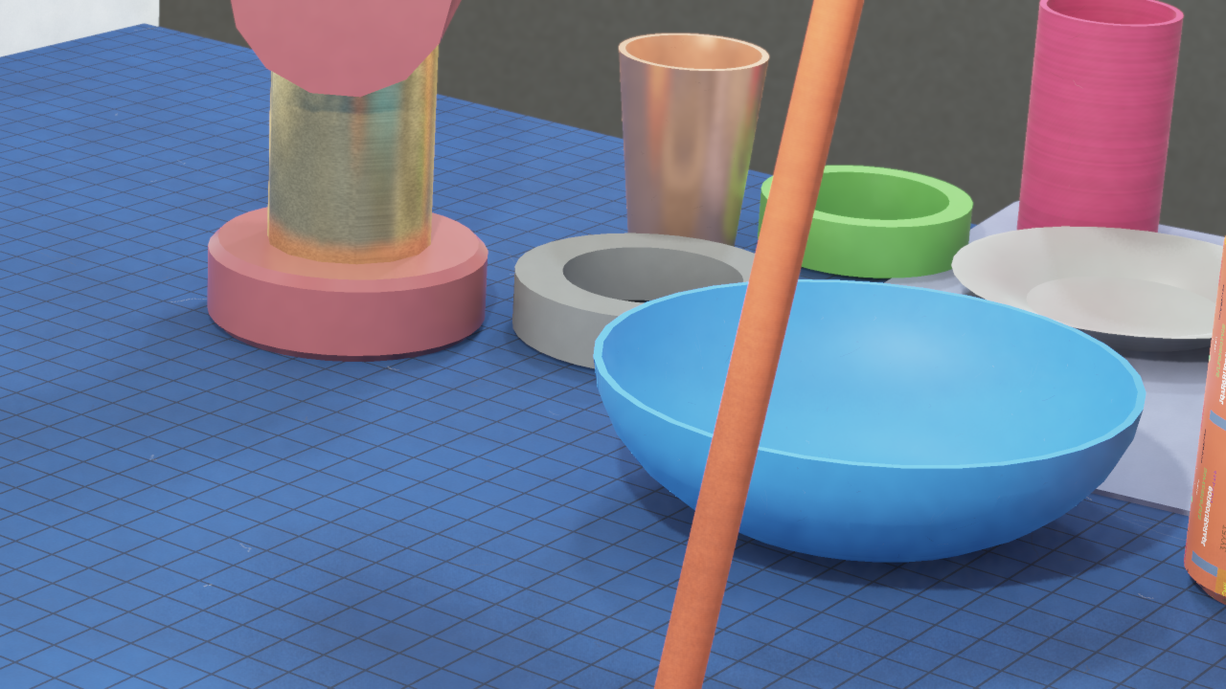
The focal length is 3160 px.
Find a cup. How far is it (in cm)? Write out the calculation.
Pixel: (689, 131)
Edges: (623, 128), (752, 144)
Size in the image = sqrt((752 - 623)^2 + (144 - 128)^2) = 130 px
Physical size ≈ 5.8 cm
Distance from the camera = focal length * physical size / size in the image = 3160 * 5.8 / 130 = 141.0 cm
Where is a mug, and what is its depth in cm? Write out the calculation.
Pixel: (1100, 114)
Edges: (1028, 109), (1169, 123)
Size in the image = sqrt((1169 - 1028)^2 + (123 - 109)^2) = 142 px
Physical size ≈ 6.5 cm
Distance from the camera = focal length * physical size / size in the image = 3160 * 6.5 / 142 = 144.6 cm
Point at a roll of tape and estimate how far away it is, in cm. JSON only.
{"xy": [883, 241], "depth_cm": 141.0}
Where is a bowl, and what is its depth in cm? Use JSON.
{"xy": [882, 409], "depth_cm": 121.6}
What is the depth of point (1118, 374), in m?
1.156
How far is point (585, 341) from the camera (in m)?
1.280
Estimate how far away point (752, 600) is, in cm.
107.7
